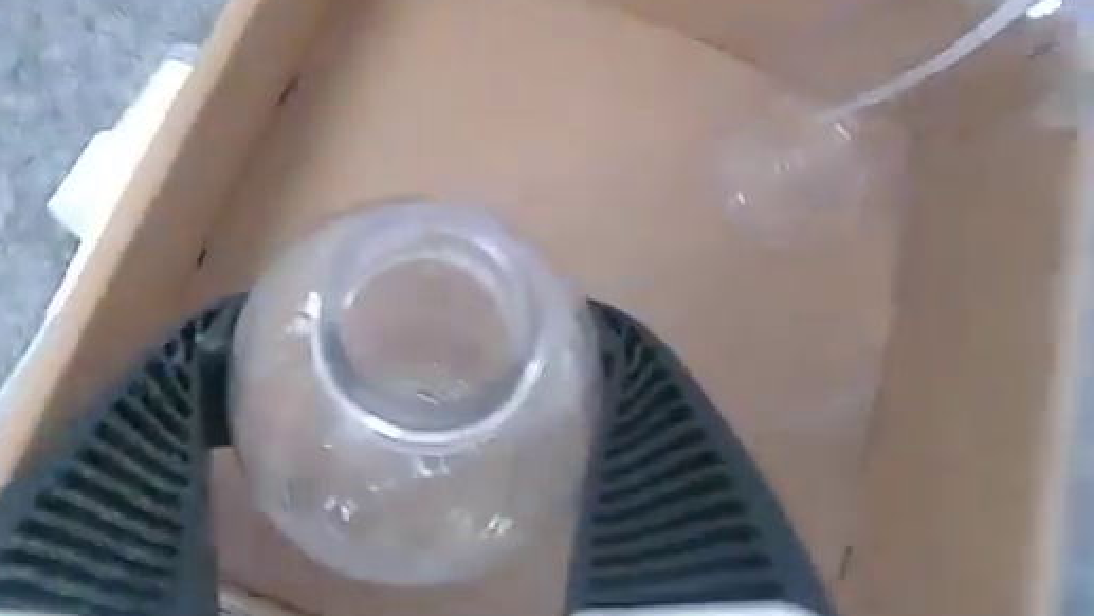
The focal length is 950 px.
Q1. To pick up the bottle at pixel x=413, y=384, how wide is it across, in centimetres? Just the number.
A1. 4.3

